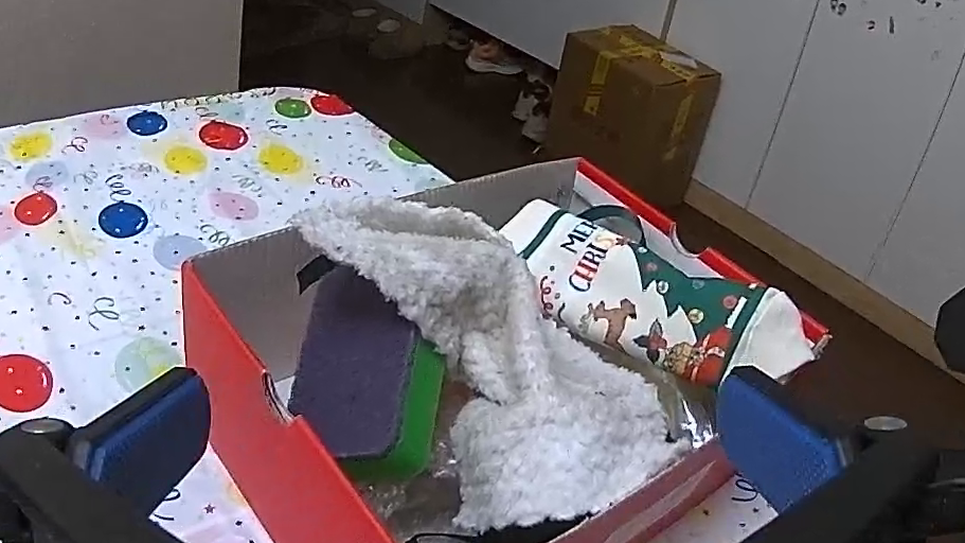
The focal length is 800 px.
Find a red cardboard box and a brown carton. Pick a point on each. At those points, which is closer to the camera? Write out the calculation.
Red cardboard box: at (304, 466), depth ≈ 30.0 cm
Brown carton: at (632, 105), depth ≈ 200.3 cm
Comparison: 30.0 < 200.3
Answer: red cardboard box
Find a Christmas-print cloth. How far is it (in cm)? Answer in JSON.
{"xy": [643, 296], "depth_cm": 39.8}
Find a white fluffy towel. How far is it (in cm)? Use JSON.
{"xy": [526, 360], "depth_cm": 33.0}
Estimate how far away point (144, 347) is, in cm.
45.7
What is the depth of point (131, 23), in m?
1.36
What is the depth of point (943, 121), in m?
1.65
